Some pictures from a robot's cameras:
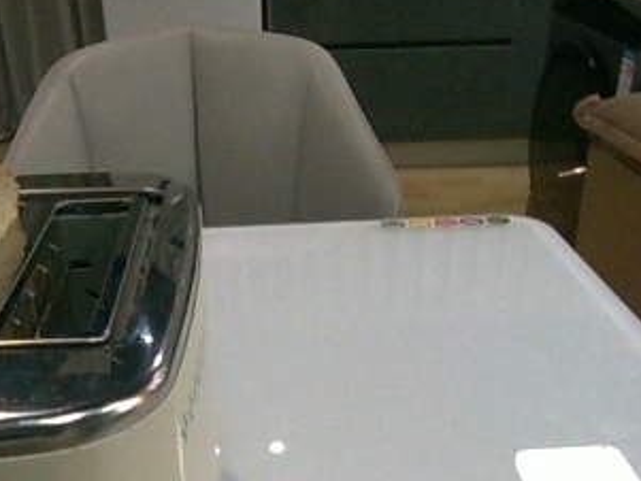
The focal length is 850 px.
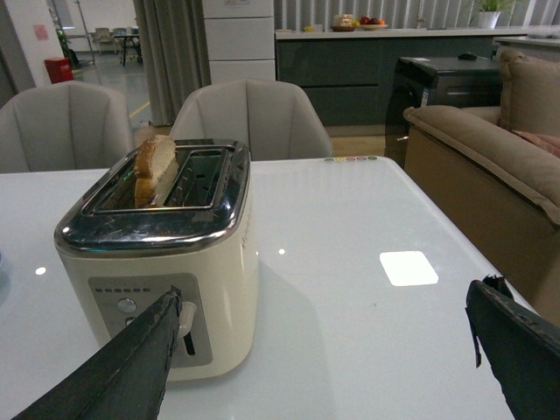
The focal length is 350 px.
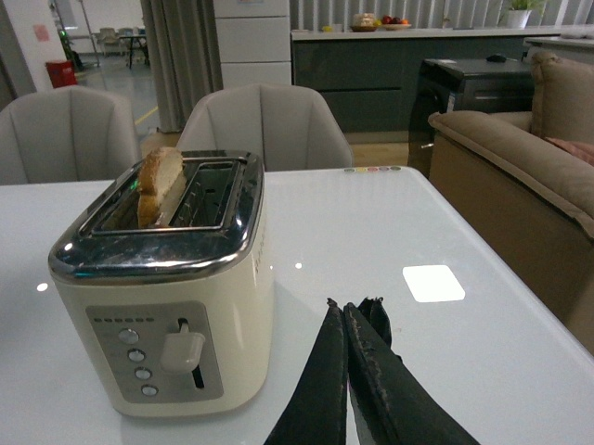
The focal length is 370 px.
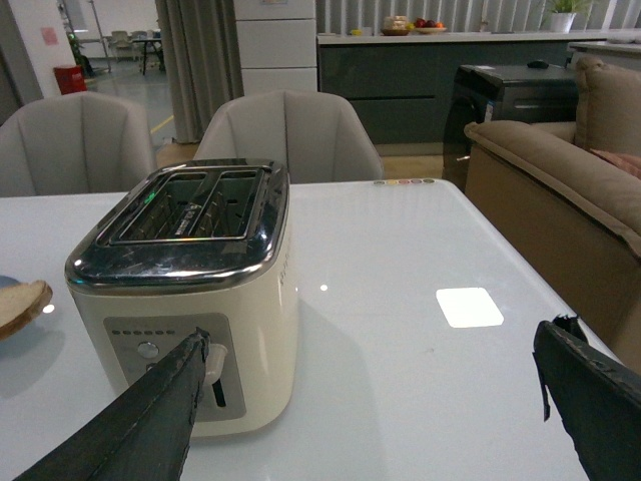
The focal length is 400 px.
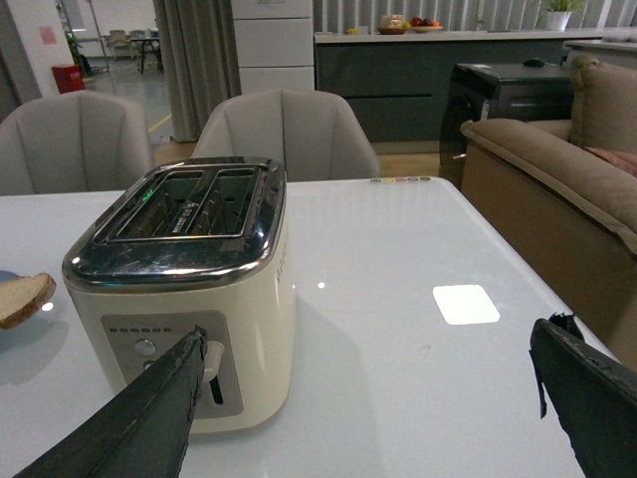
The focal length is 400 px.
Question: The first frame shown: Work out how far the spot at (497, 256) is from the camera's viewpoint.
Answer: Along the camera's viewing axis, the spot at (497, 256) is 82.8 centimetres out.

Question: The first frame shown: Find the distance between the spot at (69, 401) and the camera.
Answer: The spot at (69, 401) sits 25.2 centimetres from the camera.

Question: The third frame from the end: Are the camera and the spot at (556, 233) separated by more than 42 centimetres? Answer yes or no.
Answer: yes

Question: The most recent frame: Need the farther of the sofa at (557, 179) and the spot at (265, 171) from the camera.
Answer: Of the sofa at (557, 179) and the spot at (265, 171), the camera is farther from the sofa at (557, 179).

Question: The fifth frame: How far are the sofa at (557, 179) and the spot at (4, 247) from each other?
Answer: The sofa at (557, 179) and the spot at (4, 247) sit about 136.0 centimetres from each other.

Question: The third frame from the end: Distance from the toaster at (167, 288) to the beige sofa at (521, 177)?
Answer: The distance from the beige sofa at (521, 177) to the toaster at (167, 288) is 121.8 centimetres.

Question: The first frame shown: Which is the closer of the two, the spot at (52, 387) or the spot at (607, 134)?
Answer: Of the spot at (52, 387) and the spot at (607, 134), the shallower in depth is the spot at (52, 387).

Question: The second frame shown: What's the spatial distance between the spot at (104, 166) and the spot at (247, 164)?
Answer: Between the spot at (104, 166) and the spot at (247, 164), the distance is 81.0 centimetres.

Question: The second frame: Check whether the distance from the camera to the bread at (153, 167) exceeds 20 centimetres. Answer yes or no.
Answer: yes

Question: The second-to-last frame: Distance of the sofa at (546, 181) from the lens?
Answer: Looking through the camera, the sofa at (546, 181) is about 123.7 centimetres away.

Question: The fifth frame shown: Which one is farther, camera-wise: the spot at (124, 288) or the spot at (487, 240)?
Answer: Out of the spot at (124, 288) and the spot at (487, 240), the one further from the camera is the spot at (487, 240).

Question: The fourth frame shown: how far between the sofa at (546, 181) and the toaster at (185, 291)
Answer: Going straight from the sofa at (546, 181) to the toaster at (185, 291) covers 128.3 centimetres.

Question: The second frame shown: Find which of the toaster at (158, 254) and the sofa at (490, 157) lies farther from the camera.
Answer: Depth comparison of the toaster at (158, 254) and the sofa at (490, 157): the farther is the sofa.

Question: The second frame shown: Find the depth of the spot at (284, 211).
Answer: The distance between the lens and the spot at (284, 211) is 66.9 centimetres.

